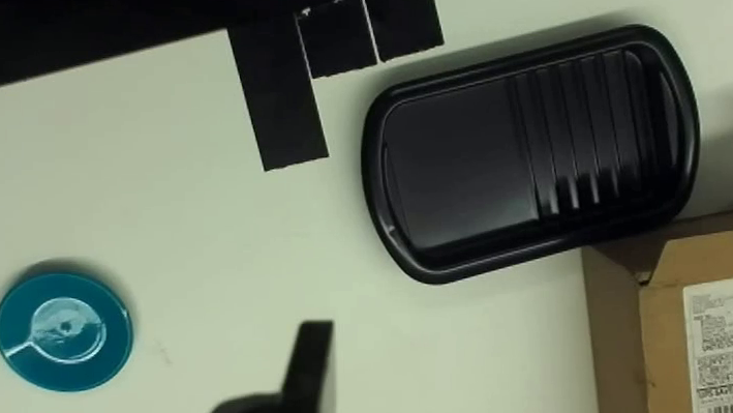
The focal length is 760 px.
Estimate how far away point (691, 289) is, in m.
0.512
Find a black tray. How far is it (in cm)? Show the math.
Position in the image: (529, 152)
Edges: (365, 197), (698, 113)
Size in the image = √((698 - 365)² + (197 - 113)²) = 343 px
True size ≈ 25.9 cm
Distance from the camera = focal length · true size / size in the image = 760 · 25.9 / 343 = 57.4 cm
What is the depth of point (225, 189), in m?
0.569
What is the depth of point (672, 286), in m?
0.510
